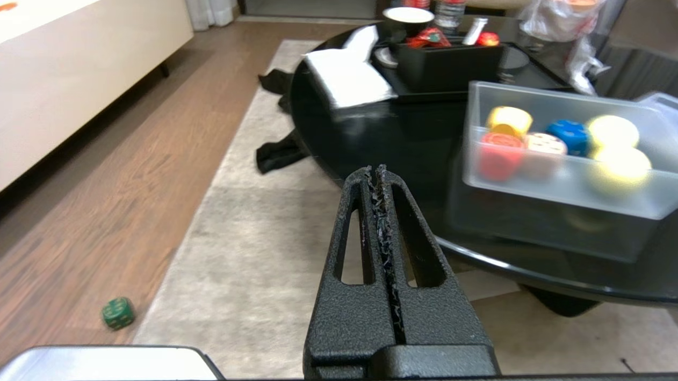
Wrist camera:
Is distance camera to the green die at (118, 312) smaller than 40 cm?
Nope
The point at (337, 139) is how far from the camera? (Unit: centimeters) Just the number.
55.2
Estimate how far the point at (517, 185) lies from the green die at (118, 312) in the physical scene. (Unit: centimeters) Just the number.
78.5
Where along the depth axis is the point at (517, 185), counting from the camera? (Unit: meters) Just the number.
0.449
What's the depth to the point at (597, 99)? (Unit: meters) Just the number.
0.501
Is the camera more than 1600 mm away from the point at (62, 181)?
Nope
